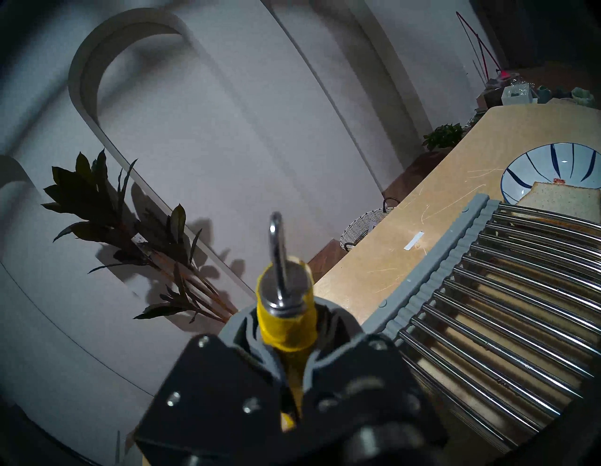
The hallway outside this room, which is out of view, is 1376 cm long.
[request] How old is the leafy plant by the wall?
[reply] I can't tell the plant's age from a photo.
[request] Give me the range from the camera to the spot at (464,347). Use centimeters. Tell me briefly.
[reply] Its depth is about 21 cm.
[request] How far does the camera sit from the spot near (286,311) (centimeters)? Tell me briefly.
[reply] Approximately 8 cm.
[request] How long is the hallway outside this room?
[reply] The hallway is 1376 cm long.
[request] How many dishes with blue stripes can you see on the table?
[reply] Just one
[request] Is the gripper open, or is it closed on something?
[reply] Closed on something yellow
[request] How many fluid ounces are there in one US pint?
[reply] 16 fluid ounces
